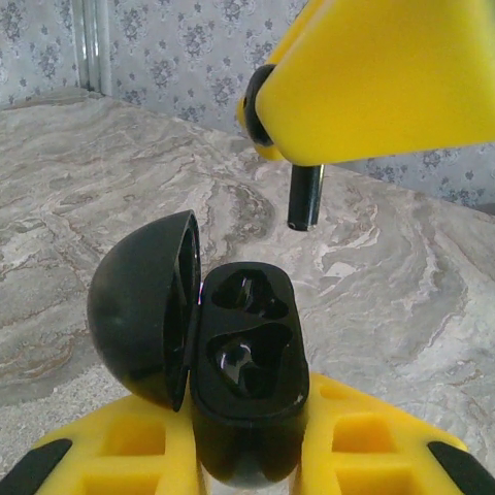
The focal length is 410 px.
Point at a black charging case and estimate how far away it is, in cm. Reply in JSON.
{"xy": [224, 334], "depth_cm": 7.5}
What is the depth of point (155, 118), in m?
0.61
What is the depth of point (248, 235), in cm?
41.9
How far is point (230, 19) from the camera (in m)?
0.60
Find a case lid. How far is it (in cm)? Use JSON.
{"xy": [144, 291], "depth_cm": 6.2}
